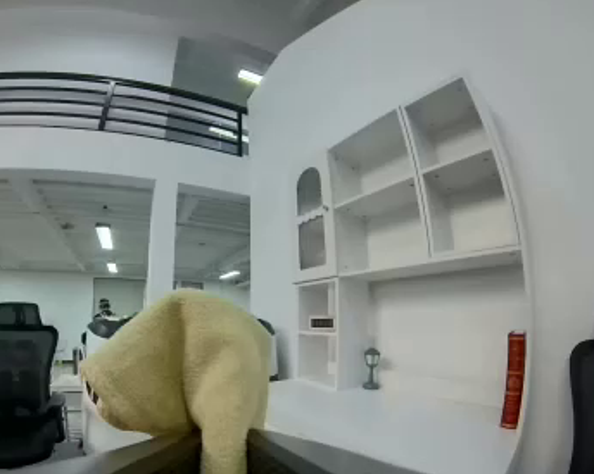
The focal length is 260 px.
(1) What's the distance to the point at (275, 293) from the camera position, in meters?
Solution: 2.022m
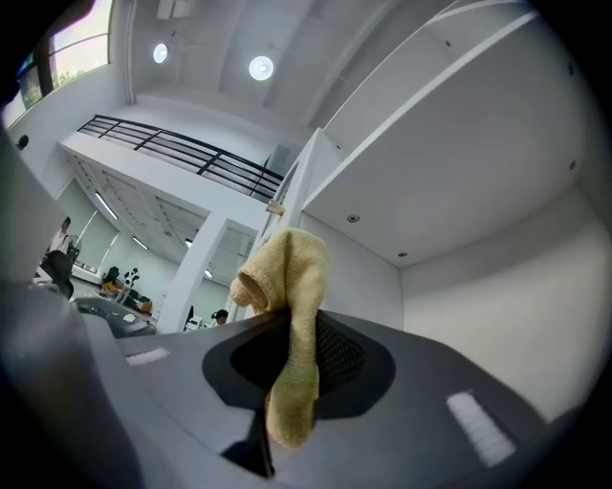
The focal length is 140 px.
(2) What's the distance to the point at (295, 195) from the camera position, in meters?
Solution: 0.184m
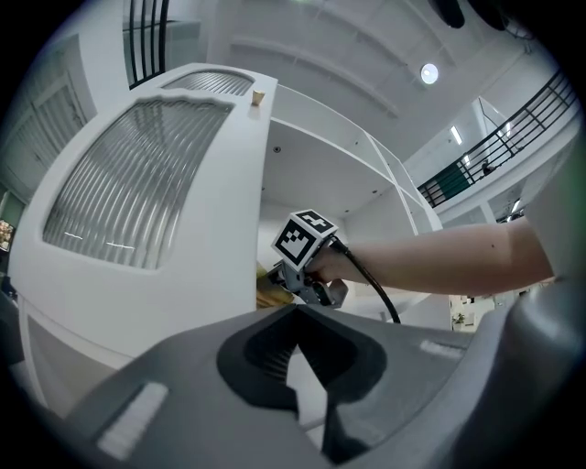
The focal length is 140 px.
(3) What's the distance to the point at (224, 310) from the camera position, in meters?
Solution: 0.073m
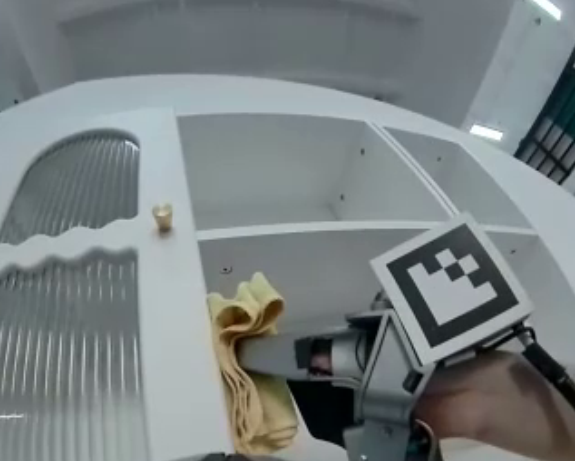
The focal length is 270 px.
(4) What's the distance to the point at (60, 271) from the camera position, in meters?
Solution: 0.202m
